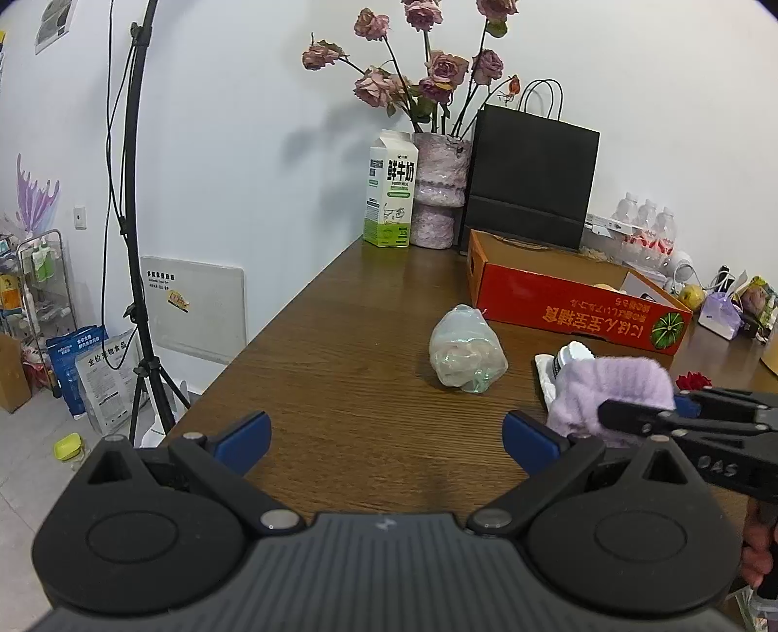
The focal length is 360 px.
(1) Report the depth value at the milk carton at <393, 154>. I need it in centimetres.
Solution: 63.5 centimetres
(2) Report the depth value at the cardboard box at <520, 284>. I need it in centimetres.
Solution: 41.0 centimetres
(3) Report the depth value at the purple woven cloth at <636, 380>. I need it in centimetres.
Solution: 18.7 centimetres
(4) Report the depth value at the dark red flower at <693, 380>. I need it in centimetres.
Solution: 29.0 centimetres
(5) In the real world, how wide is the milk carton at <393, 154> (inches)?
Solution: 3.6 inches
